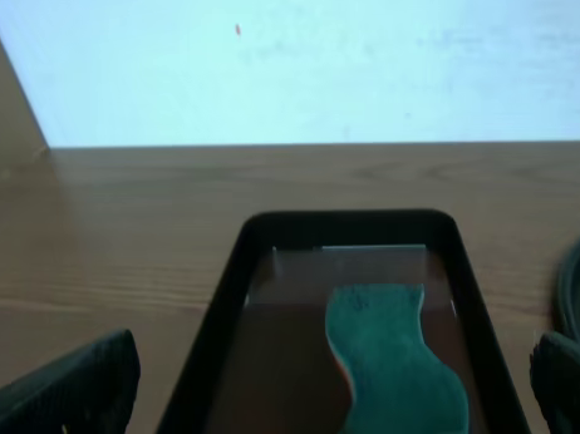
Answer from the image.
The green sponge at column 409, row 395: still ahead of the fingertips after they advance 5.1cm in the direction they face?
yes
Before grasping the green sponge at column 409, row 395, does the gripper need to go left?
no
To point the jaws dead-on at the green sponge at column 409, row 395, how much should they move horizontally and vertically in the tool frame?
right 4.2cm; down 12.1cm
